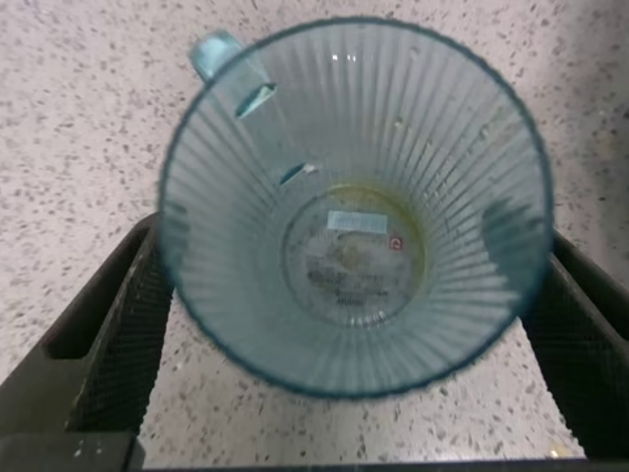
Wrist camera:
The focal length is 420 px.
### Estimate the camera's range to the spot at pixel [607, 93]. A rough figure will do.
About 197 millimetres

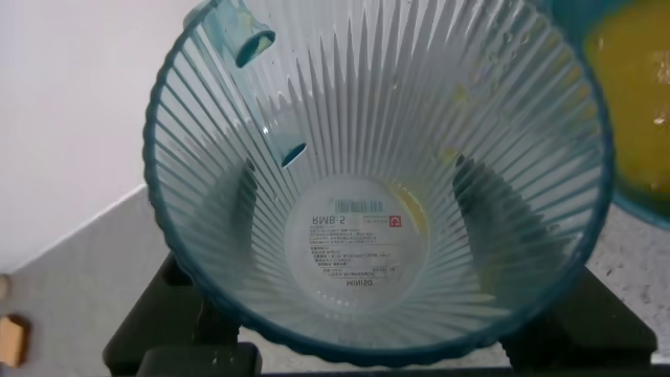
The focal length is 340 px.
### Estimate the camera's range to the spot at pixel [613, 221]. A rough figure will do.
About 250 millimetres

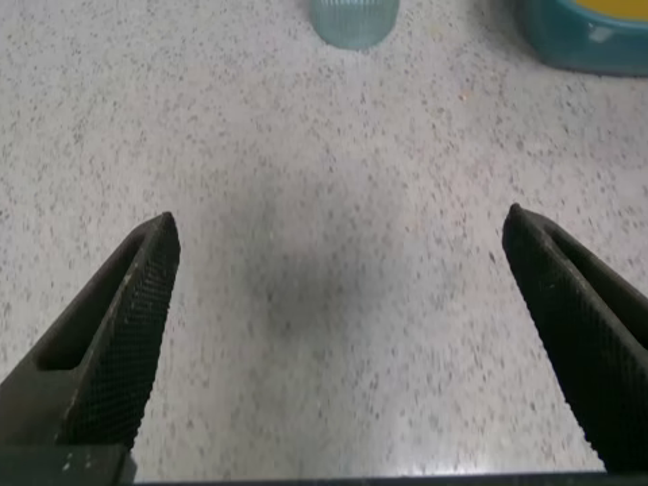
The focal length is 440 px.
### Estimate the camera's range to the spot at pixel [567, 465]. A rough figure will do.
About 265 millimetres

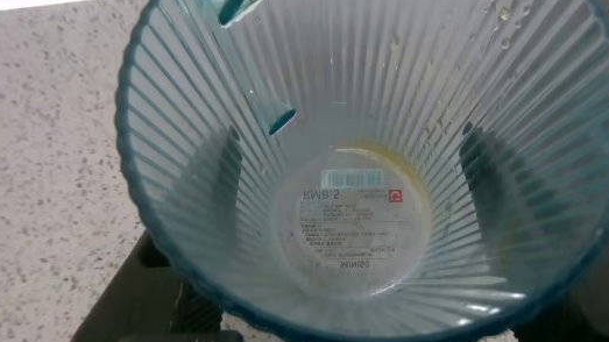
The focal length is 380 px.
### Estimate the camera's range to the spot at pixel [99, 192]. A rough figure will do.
About 253 millimetres

